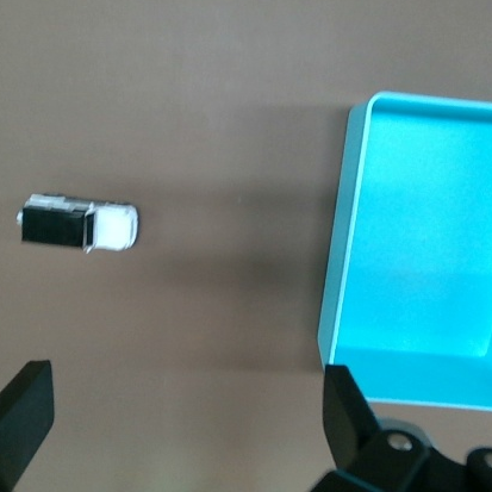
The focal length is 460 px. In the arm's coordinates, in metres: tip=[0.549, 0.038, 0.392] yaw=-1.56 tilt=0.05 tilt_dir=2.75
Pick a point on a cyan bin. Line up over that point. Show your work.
Cyan bin: at (344, 242)
Going straight down, the gripper lands at: (217, 203)
Error right in the image ~ 0.133 m
Error up in the image ~ -0.028 m
Image right, in the arm's axes = (cos(yaw), sin(yaw)) = (cos(-1.56), sin(-1.56)) = (0.011, -1.000)
Image up, in the arm's axes = (-sin(yaw), cos(yaw)) = (1.000, 0.011)
Move = error right * image right + error up * image up = 0.133 * (0.011, -1.000) + (-0.028) * (1.000, 0.011) = (-0.027, -0.133) m
New position = tip + move = (0.549, 0.038) + (-0.027, -0.133) = (0.522, -0.095) m
Distance to move = sqrt((-0.027)**2 + (-0.133)**2) = 0.136 m
Lined up before moving (within 0.02 m)? 0.136 >= 0.02, so no
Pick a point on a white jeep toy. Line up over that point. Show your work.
White jeep toy: at (78, 225)
Going straight down, the gripper lands at: (217, 203)
Error right in the image ~ -0.141 m
Error up in the image ~ -0.008 m
Image right, in the arm's axes = (cos(yaw), sin(yaw)) = (cos(-1.56), sin(-1.56)) = (0.011, -1.000)
Image up, in the arm's axes = (-sin(yaw), cos(yaw)) = (1.000, 0.011)
Move = error right * image right + error up * image up = -0.141 * (0.011, -1.000) + (-0.008) * (1.000, 0.011) = (-0.010, 0.141) m
New position = tip + move = (0.549, 0.038) + (-0.010, 0.141) = (0.539, 0.179) m
Distance to move = sqrt((-0.010)**2 + 0.141**2) = 0.141 m
Lined up before moving (within 0.02 m)? 0.141 >= 0.02, so no
